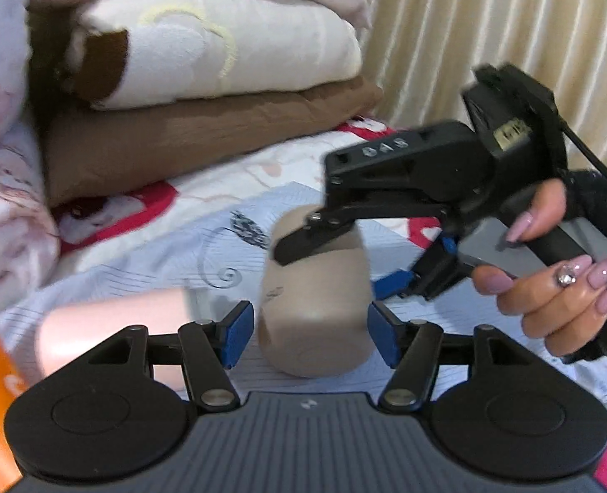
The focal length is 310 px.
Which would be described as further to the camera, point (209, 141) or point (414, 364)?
point (209, 141)

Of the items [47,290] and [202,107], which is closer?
[47,290]

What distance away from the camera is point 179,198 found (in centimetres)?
34.0

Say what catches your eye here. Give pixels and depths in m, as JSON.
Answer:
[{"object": "beige cup", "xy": [314, 299], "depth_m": 0.158}, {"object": "curtain", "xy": [512, 32], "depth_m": 0.547}, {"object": "pale blue striped cloth", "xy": [145, 269], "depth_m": 0.237}]

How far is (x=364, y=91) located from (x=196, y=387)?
2.116ft

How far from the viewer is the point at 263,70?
380mm

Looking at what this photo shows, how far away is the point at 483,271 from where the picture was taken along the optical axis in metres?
0.14

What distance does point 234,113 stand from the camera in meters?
0.40

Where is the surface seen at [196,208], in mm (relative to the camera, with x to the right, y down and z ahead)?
(-119, -42, 331)

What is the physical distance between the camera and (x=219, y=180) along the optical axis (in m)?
0.39

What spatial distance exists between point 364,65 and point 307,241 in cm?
105.1

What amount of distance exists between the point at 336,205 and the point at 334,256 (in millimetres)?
35

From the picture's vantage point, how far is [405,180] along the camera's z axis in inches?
5.65

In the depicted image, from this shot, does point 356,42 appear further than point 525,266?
Yes

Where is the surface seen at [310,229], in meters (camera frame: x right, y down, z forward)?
(0.004, -0.009, 0.171)

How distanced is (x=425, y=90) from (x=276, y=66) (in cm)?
70.8

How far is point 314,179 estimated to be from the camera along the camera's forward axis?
431 millimetres

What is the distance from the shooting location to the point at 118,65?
23.1 centimetres
